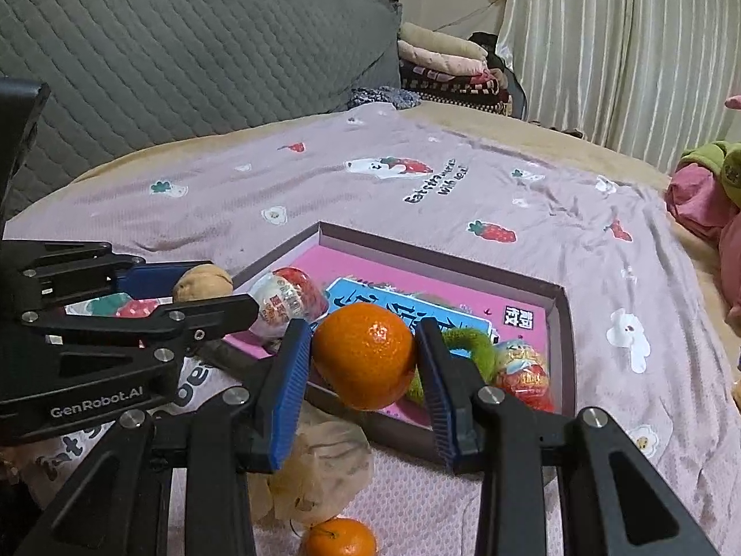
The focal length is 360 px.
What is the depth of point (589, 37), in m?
1.93
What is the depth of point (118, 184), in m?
0.52
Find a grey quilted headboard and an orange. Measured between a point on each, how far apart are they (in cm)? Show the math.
Grey quilted headboard: at (152, 42), depth ≈ 63.8 cm
Orange: at (363, 350), depth ≈ 10.5 cm
Offset across the image ≈ 71.0 cm
Depth offset = 63.8 - 10.5 = 53.3 cm
Distance = √(offset across the image² + depth offset²) = √(71.0² + 53.3²) = 88.8 cm
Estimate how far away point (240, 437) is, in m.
0.06
